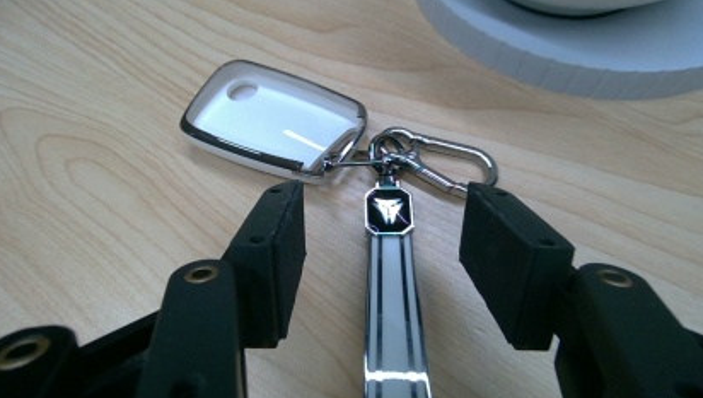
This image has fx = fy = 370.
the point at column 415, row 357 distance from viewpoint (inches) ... 4
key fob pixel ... column 275, row 122
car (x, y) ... Not in frame
